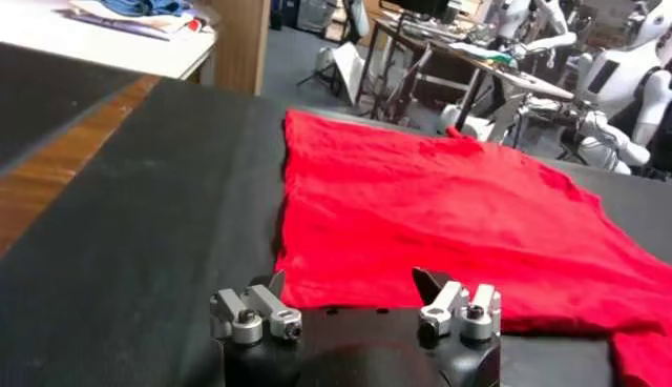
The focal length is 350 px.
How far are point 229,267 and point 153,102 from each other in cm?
32.2

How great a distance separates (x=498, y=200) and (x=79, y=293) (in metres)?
0.470

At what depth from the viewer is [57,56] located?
52.5cm

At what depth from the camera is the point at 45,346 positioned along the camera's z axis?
192 mm

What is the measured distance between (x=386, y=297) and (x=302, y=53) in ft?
15.403

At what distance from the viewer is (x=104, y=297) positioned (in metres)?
0.224

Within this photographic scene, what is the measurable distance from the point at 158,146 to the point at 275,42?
15.653ft

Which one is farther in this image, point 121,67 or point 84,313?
point 121,67

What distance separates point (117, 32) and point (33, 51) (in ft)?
0.752

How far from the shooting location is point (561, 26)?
7.960 feet

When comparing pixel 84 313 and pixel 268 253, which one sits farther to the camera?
pixel 268 253

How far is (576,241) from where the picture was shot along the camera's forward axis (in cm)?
43.9

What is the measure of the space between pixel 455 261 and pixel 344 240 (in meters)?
0.112

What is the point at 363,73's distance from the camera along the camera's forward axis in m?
3.287

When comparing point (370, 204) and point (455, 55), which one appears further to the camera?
point (455, 55)

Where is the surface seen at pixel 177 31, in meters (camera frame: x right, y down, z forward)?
(-0.360, -0.369, 0.775)

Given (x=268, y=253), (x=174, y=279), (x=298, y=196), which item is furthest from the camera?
(x=298, y=196)

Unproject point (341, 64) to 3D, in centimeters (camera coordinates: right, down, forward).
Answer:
(4.5, -117.8, 313.8)

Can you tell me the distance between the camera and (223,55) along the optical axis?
1.090 meters

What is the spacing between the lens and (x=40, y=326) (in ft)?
0.655

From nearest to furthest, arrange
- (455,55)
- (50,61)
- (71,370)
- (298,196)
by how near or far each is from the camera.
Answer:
(71,370) → (298,196) → (50,61) → (455,55)

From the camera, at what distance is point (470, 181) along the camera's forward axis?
1.632 feet

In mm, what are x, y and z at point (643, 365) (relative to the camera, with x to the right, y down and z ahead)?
(253, 141, 283)
